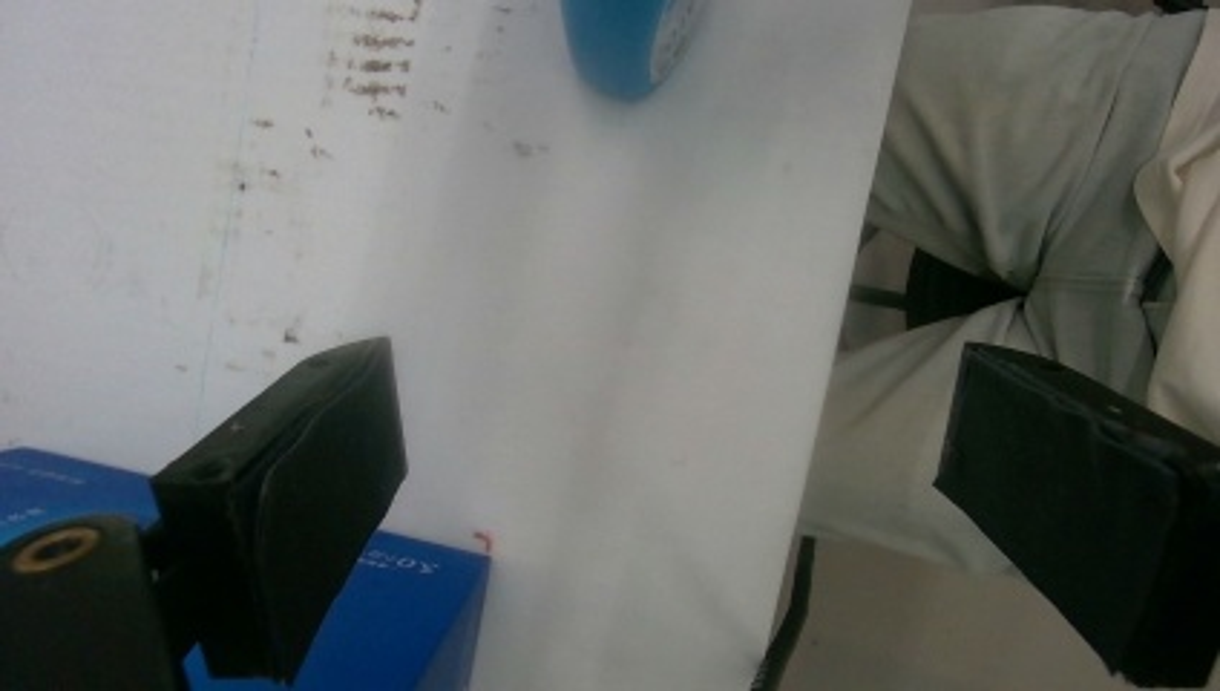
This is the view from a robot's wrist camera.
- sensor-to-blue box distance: 24.1 centimetres
